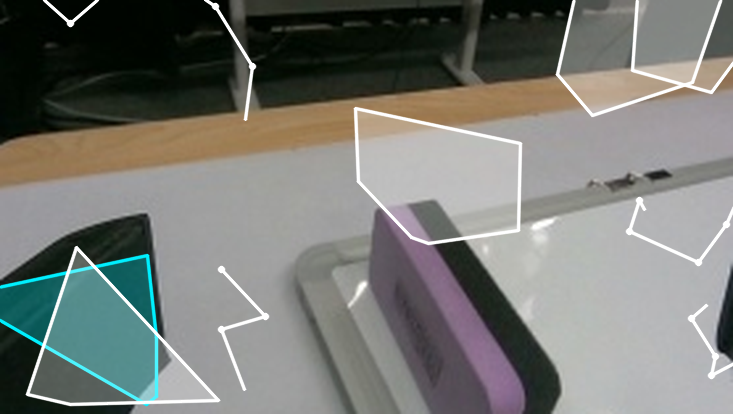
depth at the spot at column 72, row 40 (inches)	72.8
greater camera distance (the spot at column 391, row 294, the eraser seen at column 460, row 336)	spot at column 391, row 294
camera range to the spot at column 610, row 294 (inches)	11.3
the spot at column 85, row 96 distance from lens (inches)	70.4
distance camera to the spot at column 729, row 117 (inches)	18.7
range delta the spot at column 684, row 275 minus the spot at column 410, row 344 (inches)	2.5
